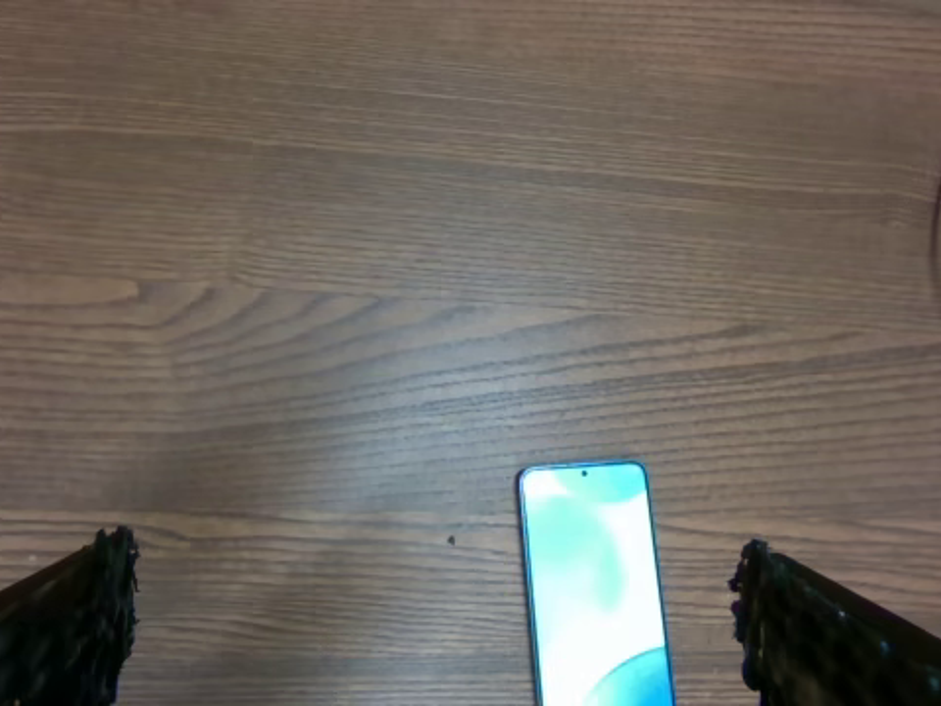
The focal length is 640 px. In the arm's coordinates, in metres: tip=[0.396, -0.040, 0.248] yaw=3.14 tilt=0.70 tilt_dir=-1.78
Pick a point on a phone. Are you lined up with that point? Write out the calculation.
Phone: at (591, 557)
Spot straight below the gripper: (357, 523)
Offset right in the picture ≈ 0.126 m
Offset up in the picture ≈ -0.018 m
Picture right, in the arm's axes = (cos(yaw), sin(yaw)) = (cos(3.14), sin(3.14)) = (-1.000, 0.002)
Picture up, in the arm's axes = (-sin(yaw), cos(yaw)) = (-0.002, -1.000)
Move = offset right · picture right + offset up · picture up = 0.126 · (-1.000, 0.002) + (-0.018) · (-0.002, -1.000) = (-0.126, 0.018) m
Goal = tip + move = (0.396, -0.040) + (-0.126, 0.018) = (0.270, -0.022) m
Distance to move = √((-0.126)² + 0.018²) = 0.127 m
Lined up (within 0.02 m)? 0.127 ≥ 0.02, so no
